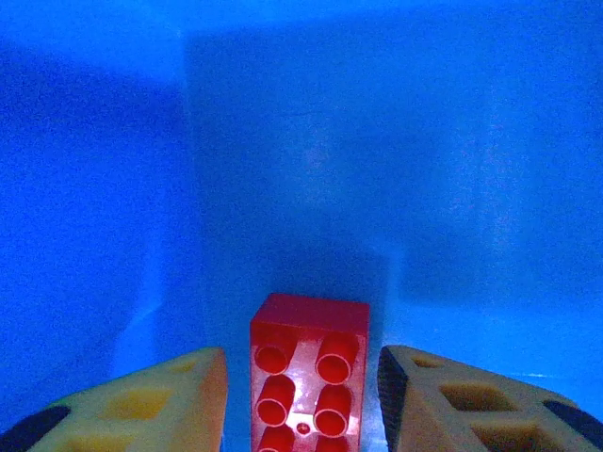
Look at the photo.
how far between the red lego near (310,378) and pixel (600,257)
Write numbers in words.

eight centimetres

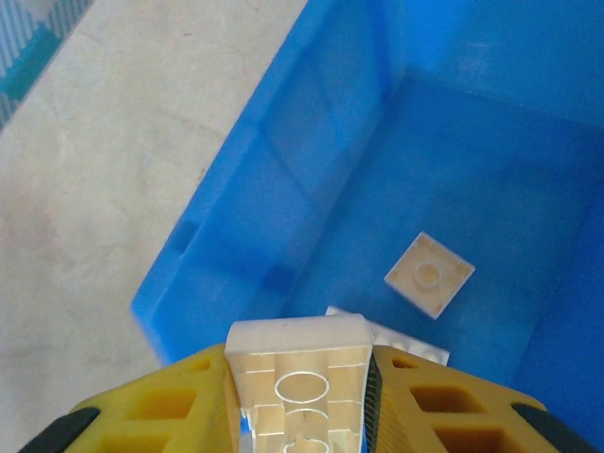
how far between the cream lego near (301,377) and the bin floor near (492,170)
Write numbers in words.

eighteen centimetres

